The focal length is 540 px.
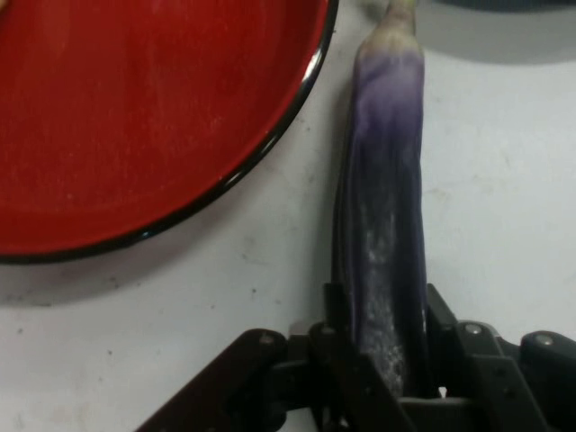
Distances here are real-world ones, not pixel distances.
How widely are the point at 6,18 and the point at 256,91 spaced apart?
0.412 ft

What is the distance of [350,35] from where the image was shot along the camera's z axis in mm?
255

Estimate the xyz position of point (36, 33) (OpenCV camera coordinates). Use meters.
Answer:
(-0.117, -0.085, 0.256)

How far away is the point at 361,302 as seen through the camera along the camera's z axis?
16.3 cm

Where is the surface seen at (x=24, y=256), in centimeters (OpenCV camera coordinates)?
(-9.3, 1.4, 19.4)

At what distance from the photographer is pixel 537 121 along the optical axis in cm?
24.0

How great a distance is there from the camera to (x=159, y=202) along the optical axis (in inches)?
8.78

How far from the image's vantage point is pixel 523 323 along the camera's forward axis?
0.221 meters

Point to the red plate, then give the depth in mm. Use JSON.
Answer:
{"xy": [135, 127], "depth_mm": 242}

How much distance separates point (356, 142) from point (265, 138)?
0.041 metres

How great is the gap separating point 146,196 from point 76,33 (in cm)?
8.8

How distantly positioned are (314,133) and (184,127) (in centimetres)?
5.8

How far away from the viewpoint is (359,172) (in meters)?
0.183

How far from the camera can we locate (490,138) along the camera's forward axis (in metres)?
0.240

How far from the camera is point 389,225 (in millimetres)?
174

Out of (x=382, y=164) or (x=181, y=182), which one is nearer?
(x=382, y=164)

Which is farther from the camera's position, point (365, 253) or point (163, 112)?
point (163, 112)

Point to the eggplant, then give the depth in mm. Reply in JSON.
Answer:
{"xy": [386, 216], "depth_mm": 175}
